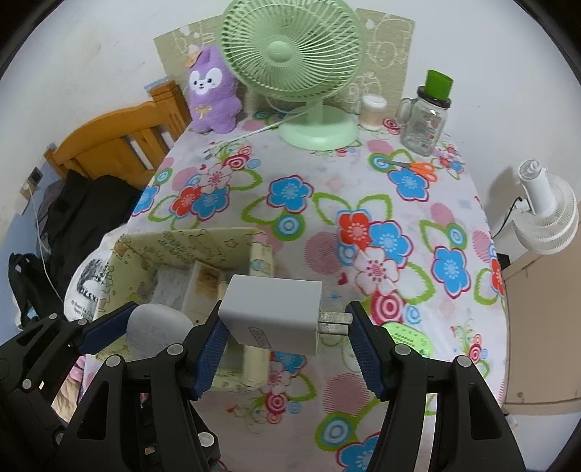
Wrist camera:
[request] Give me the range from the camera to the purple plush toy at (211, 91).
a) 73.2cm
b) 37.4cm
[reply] b) 37.4cm
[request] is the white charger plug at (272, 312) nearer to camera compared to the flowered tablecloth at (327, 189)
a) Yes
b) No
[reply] a) Yes
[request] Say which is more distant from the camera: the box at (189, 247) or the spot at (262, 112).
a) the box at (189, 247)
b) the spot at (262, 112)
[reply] b) the spot at (262, 112)
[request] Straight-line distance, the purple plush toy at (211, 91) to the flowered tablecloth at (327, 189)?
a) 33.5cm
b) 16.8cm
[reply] a) 33.5cm
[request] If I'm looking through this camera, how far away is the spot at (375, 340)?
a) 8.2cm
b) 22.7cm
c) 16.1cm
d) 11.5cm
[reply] a) 8.2cm
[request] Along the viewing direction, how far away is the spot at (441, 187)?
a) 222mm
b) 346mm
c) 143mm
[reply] b) 346mm
